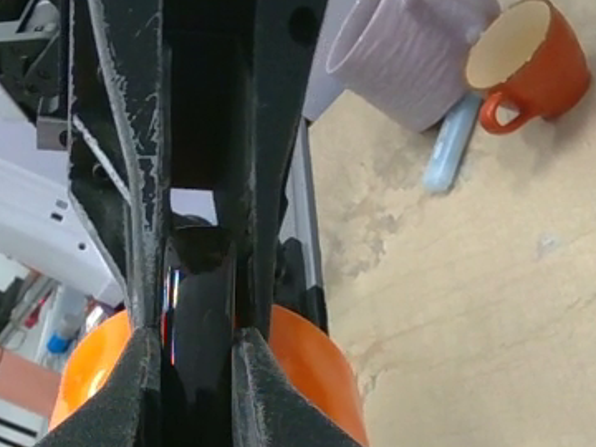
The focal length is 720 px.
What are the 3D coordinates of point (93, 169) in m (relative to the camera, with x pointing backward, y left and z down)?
(-0.200, 0.058, -0.015)

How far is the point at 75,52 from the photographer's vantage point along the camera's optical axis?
18.7 cm

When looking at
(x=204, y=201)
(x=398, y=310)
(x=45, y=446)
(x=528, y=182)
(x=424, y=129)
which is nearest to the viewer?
(x=45, y=446)

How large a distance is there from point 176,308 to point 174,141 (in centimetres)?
4.6

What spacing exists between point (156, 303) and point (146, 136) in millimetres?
37

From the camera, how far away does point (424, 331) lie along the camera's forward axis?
473 mm

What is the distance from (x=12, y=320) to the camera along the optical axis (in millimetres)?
1632

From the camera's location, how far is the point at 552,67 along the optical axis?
0.439 m

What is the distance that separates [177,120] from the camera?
0.166m

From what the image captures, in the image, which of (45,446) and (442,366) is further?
(442,366)

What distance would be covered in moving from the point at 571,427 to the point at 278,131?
261mm

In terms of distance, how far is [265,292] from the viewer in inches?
6.43

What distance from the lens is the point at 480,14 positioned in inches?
19.49

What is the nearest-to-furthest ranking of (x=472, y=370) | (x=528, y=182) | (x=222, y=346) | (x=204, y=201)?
1. (x=222, y=346)
2. (x=204, y=201)
3. (x=472, y=370)
4. (x=528, y=182)

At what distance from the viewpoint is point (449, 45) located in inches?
20.40

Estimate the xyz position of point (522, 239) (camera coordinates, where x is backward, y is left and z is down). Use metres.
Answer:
(-0.446, -0.131, 0.010)

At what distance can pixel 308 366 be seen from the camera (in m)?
0.164

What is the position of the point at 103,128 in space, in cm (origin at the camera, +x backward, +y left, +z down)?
(-18.7, 5.2, -2.5)

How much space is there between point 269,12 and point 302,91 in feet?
0.065

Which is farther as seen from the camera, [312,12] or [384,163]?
[384,163]

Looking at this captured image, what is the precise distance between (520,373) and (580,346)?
36 mm

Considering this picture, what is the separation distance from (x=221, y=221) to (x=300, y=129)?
0.620 meters

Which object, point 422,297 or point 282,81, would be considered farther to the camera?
point 422,297
